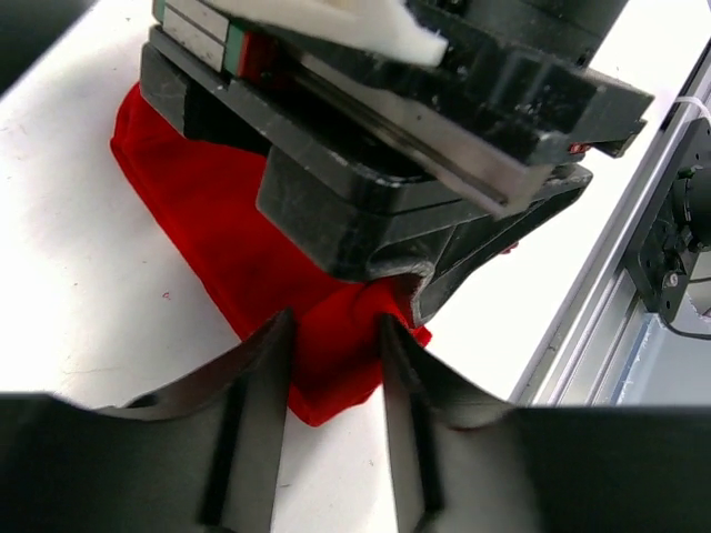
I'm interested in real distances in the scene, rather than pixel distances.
The estimated distance from the spot at (628, 314) to the spot at (367, 351) is 24.8 cm.
The segment joining the spot at (523, 252) and the spot at (293, 358) has a length of 16.2 cm.
Measured point to point, the spot at (411, 231) and the spot at (567, 281) are 24.2 cm apart.
Of the spot at (411, 231) and the spot at (293, 358), the one farther from the camera is the spot at (293, 358).
The z-distance from the camera to the spot at (523, 252) is 24.7 cm.
The range from the camera to the spot at (367, 351) is 14.8 cm.
The spot at (567, 281) has a depth from the camera of 26.9 cm.
